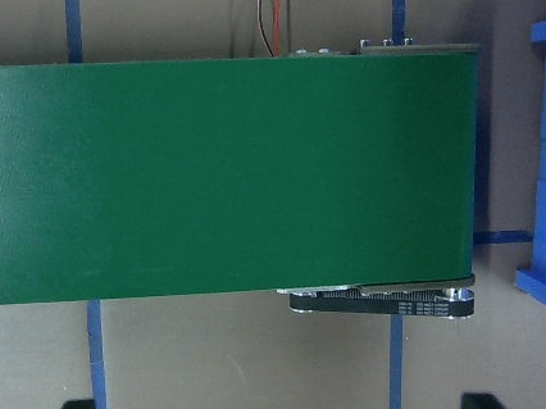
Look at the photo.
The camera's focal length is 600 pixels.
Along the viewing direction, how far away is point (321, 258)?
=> The distance between the lens and point (321, 258) is 39.3 centimeters.
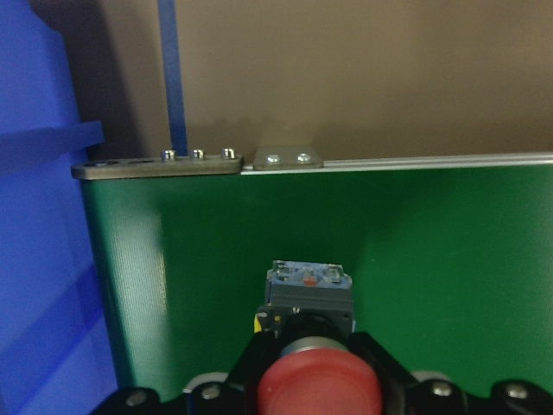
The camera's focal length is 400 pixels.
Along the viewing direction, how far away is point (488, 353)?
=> The distance between the lens and point (488, 353) is 21.3 centimeters.
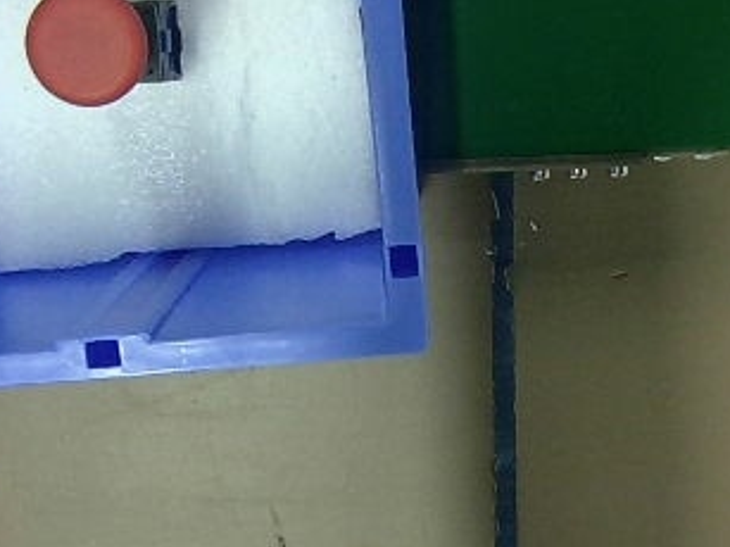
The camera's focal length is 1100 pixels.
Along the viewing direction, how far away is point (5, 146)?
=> The distance between the lens and point (5, 146) is 43.5 centimeters.
